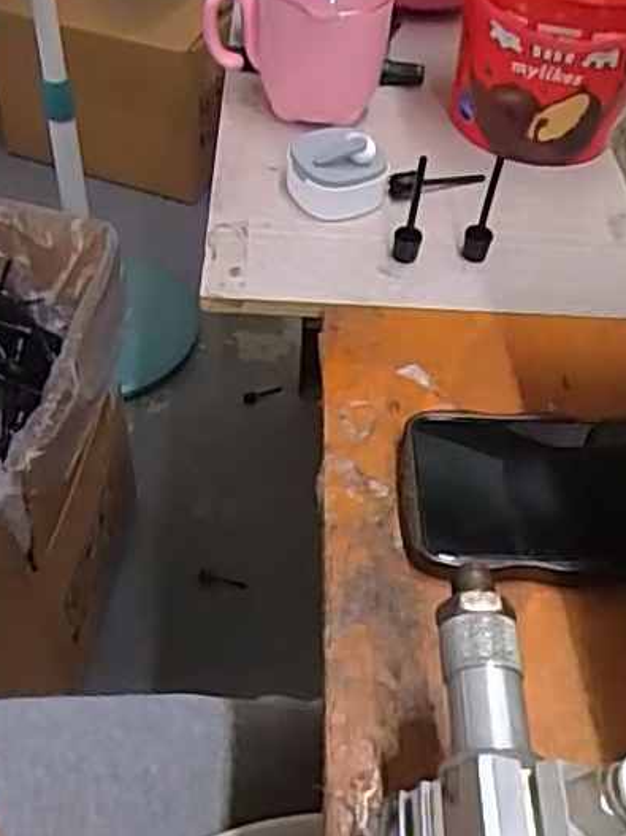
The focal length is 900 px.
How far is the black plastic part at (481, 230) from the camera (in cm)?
48.4
